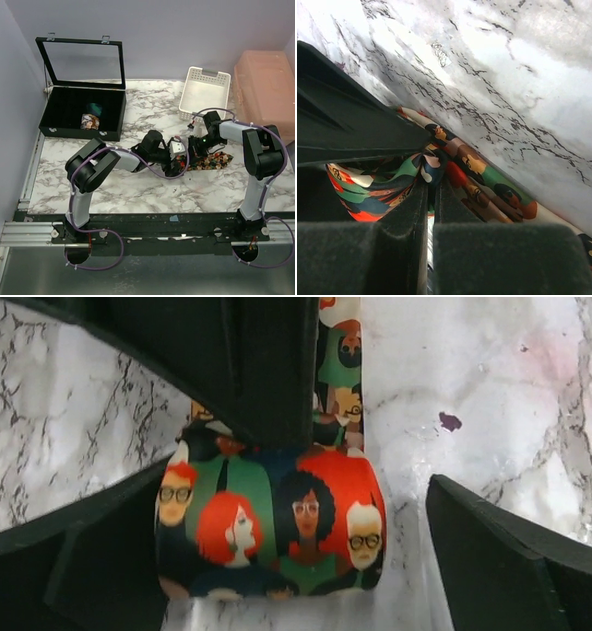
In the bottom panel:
1. Tell me the width of the short roll near x=268, y=526 in the real world.
approximately 4.3 cm
2. What would the short roll near x=268, y=526 measure tip to tip?
approximately 6.4 cm
3. Tell me the distance from the viewpoint to the short roll near x=268, y=526.
approximately 11.8 cm
